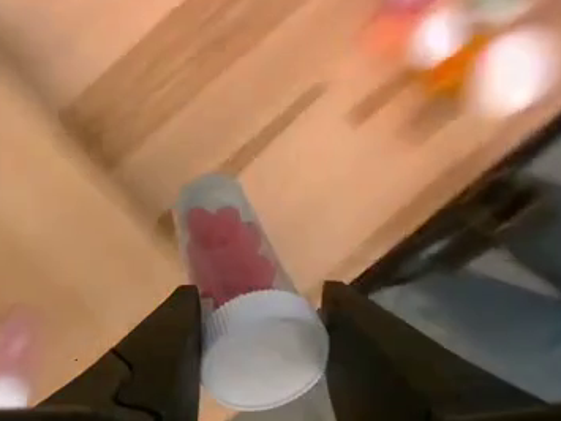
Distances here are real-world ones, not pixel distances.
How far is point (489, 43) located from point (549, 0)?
11.1 centimetres

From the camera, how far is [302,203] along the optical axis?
14.16 inches

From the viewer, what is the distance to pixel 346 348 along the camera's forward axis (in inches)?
3.56

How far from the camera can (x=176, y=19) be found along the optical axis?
28.7cm

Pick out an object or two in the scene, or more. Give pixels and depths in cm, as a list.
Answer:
- pink bottle [236,303]: 9.6 cm

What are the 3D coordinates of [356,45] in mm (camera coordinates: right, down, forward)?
(46, -104, 332)

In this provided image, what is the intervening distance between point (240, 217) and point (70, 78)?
20.0 cm

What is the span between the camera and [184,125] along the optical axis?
1.018 ft

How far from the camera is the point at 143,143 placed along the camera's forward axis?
30.5 centimetres

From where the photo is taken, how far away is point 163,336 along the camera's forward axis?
0.077 meters

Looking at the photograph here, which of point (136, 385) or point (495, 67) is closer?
point (136, 385)

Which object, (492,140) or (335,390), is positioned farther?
(492,140)

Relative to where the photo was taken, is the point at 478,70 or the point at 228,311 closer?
the point at 228,311

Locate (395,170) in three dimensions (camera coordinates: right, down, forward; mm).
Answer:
(79, -28, 377)

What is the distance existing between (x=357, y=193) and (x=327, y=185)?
0.082 feet

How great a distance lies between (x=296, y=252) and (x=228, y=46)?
151 mm

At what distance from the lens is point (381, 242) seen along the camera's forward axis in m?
0.397

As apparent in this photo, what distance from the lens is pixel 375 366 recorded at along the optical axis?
80 mm
